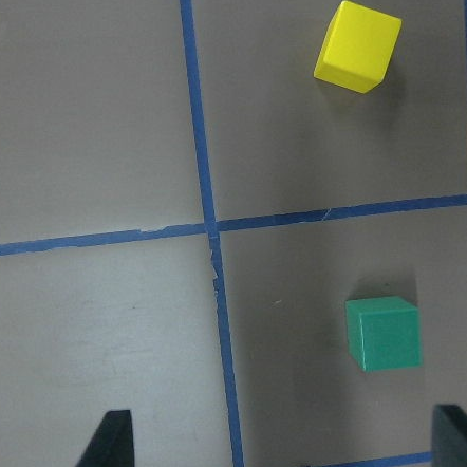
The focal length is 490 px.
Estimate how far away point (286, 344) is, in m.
0.447
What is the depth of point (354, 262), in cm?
44.2
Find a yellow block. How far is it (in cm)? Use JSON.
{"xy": [360, 37], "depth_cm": 37.5}
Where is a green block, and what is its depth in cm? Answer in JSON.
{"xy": [384, 331], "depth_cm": 39.7}
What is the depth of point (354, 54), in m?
0.376
